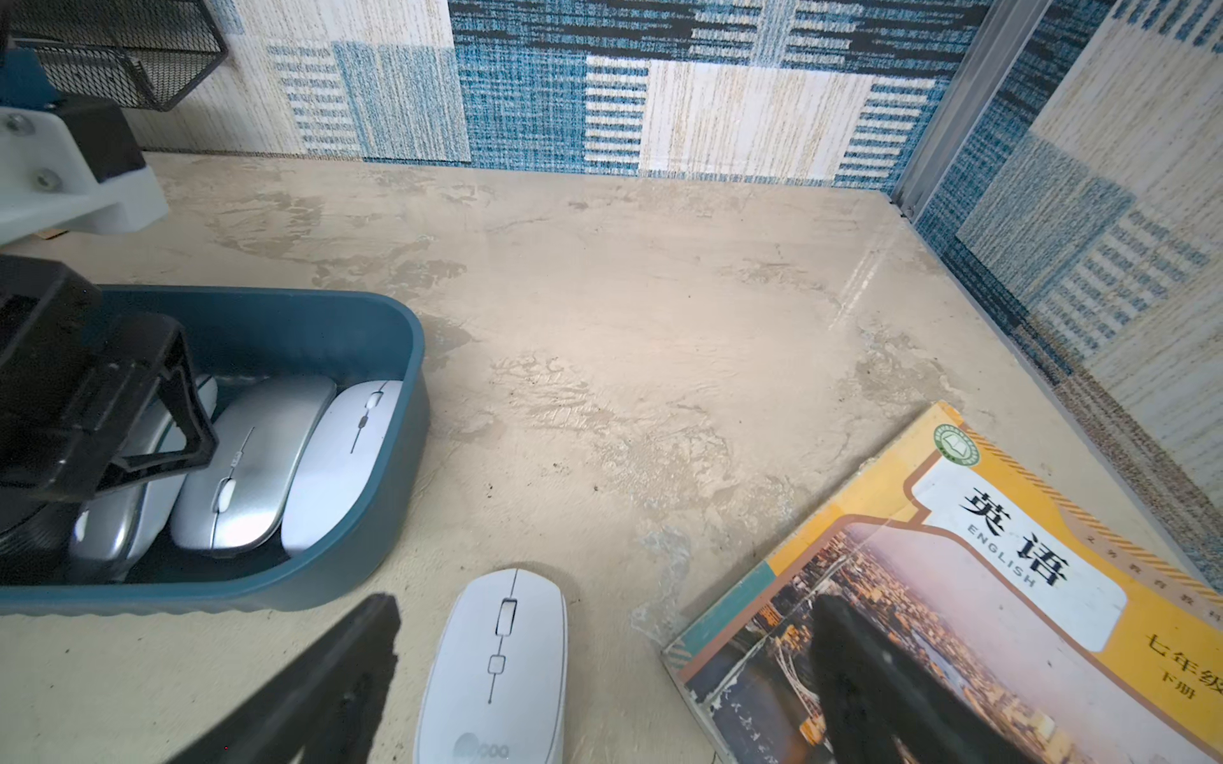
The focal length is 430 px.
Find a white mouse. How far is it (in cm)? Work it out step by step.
Position in the image: (494, 693)
Edges: (433, 664), (565, 671)
Span in pixels = √((565 − 433)² + (671 − 664)²) = 132 px
True span ≈ 5.7 cm
Distance = focal length × true span ÷ span in pixels = 430 × 5.7 ÷ 132 = 18.6 cm
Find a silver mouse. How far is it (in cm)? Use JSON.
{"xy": [231, 497], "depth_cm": 22.2}
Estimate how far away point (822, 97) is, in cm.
50.0
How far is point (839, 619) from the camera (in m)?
0.09
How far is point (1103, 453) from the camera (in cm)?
36.1
